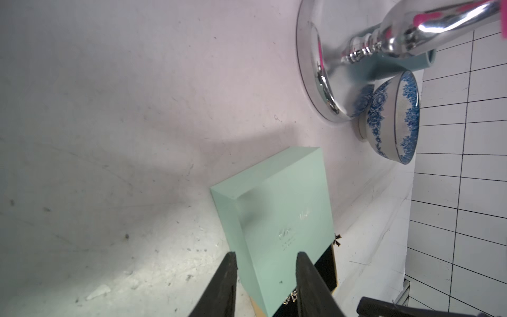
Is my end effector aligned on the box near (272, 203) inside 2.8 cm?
Yes.
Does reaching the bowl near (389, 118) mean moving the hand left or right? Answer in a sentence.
Aligning the TCP with the bowl near (389, 118) requires a shift to the right.
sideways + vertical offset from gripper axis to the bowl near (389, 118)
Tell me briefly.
Go 161 mm right and 31 mm up.
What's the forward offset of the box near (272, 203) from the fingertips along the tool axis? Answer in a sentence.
Depth-wise, along the approach, the box near (272, 203) lies in front of the fingers by 33 mm.
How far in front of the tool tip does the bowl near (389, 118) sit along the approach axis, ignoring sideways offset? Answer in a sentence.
Depth-wise, along the approach, the bowl near (389, 118) lies in front of the fingers by 149 mm.
